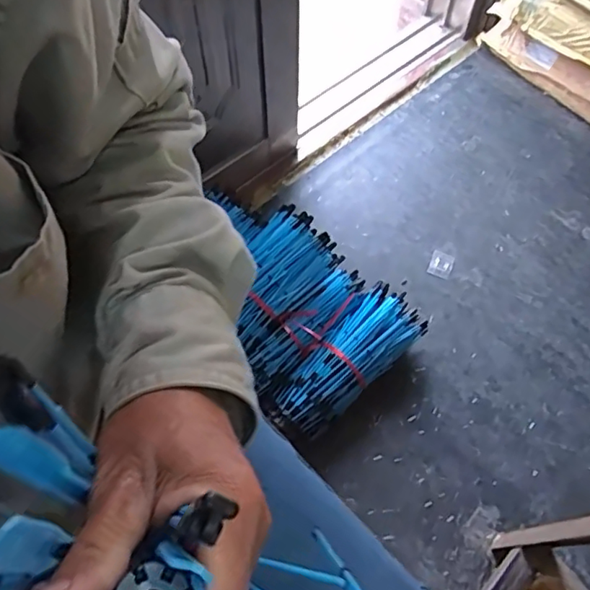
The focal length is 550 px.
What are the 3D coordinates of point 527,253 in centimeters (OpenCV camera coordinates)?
(48.8, -8.8, 111.6)

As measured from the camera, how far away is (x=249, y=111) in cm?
103.4

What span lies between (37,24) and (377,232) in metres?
1.01

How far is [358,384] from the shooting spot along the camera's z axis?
92.8 centimetres

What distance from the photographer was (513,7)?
1195 mm

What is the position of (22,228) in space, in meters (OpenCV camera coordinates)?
(-0.099, -0.025, 0.204)

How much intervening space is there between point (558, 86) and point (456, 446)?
908 millimetres

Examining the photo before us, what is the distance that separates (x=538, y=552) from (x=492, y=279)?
497 mm

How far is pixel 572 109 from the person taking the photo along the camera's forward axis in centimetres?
128.0

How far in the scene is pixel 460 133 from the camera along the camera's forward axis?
128.4cm

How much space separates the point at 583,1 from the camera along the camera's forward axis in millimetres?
1108

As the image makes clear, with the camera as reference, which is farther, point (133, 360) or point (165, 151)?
point (165, 151)

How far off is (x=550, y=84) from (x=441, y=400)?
848 millimetres

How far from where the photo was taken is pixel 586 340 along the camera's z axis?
1.03 metres

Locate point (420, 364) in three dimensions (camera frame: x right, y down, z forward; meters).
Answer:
(0.237, 0.128, 1.016)

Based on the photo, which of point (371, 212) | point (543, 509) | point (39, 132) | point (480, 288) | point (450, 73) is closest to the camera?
point (39, 132)

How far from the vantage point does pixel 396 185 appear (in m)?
1.20

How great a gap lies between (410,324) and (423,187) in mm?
385

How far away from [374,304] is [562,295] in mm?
408

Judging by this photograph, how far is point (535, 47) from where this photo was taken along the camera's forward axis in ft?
4.08

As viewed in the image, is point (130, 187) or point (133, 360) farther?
point (130, 187)

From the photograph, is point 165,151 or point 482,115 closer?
point 165,151

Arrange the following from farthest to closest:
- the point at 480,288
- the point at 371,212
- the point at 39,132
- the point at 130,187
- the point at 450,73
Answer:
the point at 450,73 → the point at 371,212 → the point at 480,288 → the point at 130,187 → the point at 39,132
